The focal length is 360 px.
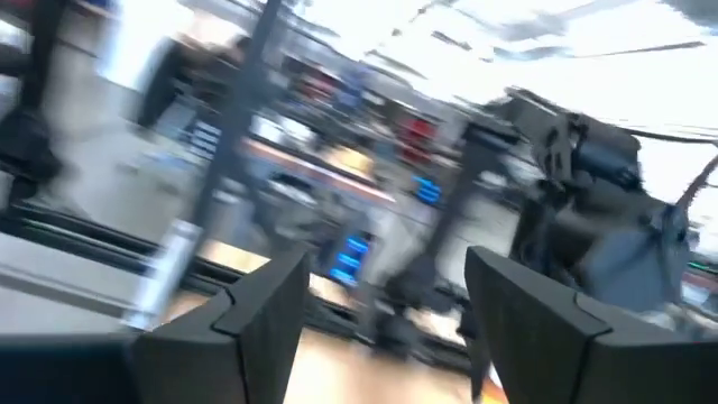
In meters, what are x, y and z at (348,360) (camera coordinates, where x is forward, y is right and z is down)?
(0.564, -0.013, 0.251)

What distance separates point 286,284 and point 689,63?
4.188 m

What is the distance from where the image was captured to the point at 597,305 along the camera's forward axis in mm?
69

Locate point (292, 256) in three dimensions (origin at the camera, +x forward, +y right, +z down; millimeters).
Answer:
(94, -17, 15)

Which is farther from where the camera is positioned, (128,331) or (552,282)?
(128,331)

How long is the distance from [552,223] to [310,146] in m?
1.875

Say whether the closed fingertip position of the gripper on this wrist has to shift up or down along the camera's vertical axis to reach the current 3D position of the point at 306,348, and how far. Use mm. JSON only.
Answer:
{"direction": "down", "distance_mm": 209}

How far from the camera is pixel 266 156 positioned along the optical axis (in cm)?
182.8

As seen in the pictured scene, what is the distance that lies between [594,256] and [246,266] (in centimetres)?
59.3

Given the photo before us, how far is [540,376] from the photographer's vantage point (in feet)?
0.236

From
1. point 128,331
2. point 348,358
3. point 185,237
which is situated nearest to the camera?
point 128,331

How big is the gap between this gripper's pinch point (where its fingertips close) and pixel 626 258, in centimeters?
20.8

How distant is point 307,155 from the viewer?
195.9 cm

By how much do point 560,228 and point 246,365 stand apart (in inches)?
10.36

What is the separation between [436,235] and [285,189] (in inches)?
84.65

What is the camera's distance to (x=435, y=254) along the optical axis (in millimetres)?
585

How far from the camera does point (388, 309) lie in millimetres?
636

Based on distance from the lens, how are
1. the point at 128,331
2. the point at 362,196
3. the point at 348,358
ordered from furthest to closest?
the point at 362,196 → the point at 348,358 → the point at 128,331

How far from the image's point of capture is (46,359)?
3.4 centimetres

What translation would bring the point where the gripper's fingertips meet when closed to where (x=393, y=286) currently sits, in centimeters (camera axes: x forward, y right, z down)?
(52.5, 5.2, 13.4)

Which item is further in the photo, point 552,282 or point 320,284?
point 320,284

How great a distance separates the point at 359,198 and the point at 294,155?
40.4cm

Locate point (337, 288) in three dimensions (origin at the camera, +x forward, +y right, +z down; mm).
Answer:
(758, -41, 187)

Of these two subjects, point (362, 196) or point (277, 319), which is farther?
point (362, 196)

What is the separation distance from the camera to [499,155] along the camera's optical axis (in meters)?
0.540

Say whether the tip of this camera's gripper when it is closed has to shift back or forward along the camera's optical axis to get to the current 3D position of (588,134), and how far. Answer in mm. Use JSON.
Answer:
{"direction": "forward", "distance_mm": 180}

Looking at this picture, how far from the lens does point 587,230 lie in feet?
0.799
